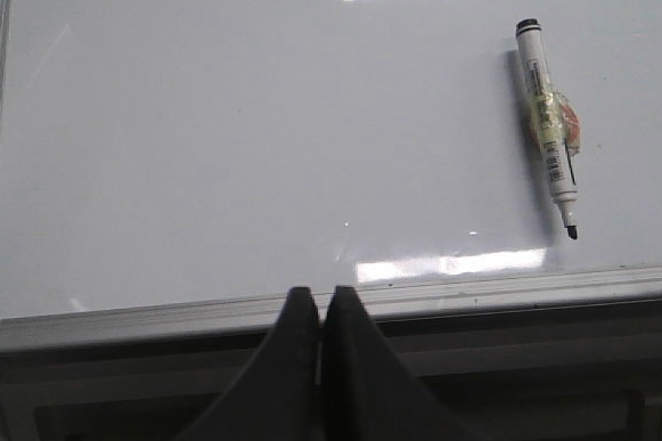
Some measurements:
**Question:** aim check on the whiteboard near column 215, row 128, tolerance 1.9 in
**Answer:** Nope.

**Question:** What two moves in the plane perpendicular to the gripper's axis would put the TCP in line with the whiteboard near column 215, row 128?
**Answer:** Left by 6.5 cm, down by 3.2 cm.

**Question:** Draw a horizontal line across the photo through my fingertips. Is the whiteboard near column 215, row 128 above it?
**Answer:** Yep.

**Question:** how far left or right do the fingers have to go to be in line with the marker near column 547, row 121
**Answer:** Right by 13.7 cm.

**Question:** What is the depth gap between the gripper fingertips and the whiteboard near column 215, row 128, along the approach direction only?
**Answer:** 25.6 cm.

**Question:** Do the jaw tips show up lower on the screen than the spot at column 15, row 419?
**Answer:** Nope.

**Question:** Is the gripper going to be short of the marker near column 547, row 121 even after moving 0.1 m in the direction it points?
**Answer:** Yep.

